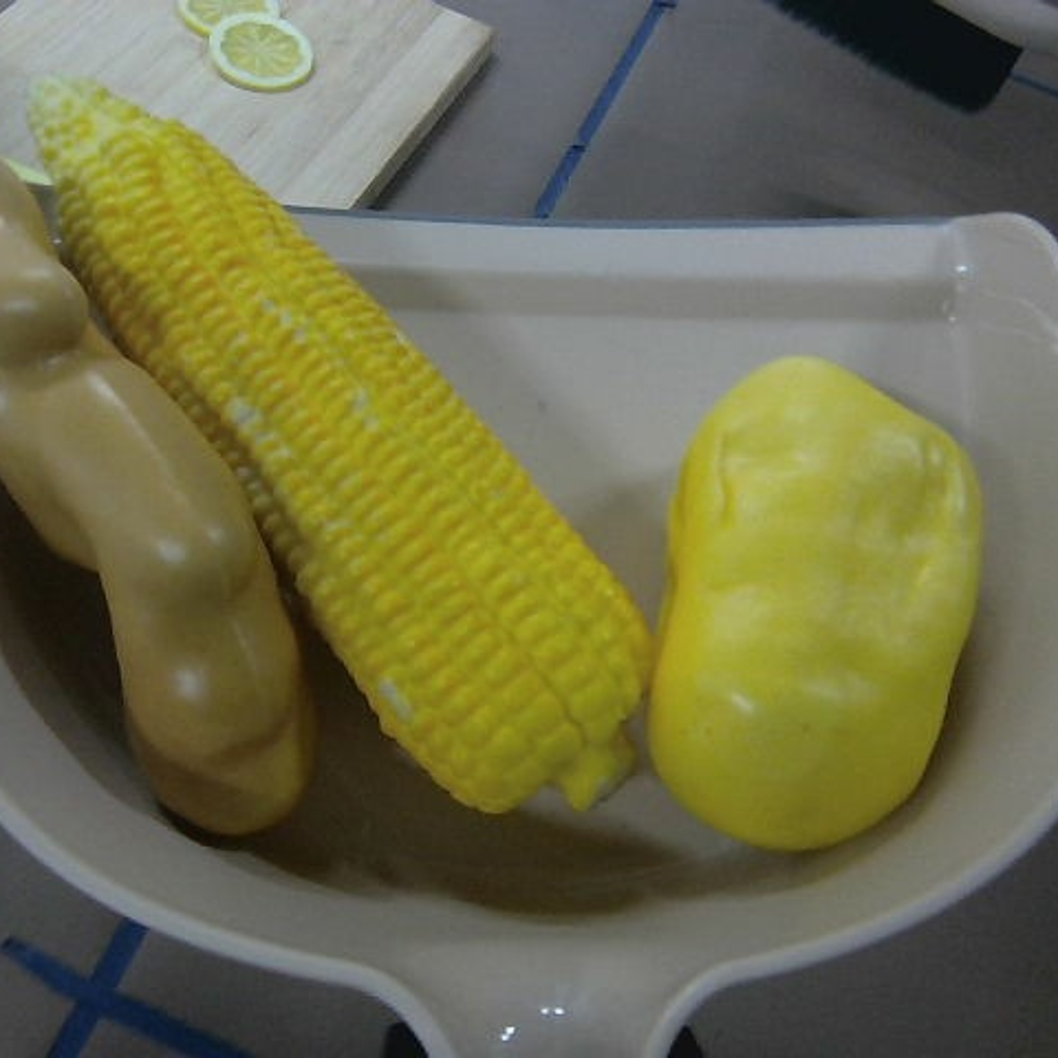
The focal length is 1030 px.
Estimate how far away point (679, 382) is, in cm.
23.2
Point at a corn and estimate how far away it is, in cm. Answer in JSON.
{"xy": [360, 488], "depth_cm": 17.7}
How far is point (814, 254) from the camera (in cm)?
23.1
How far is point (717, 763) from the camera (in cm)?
17.2
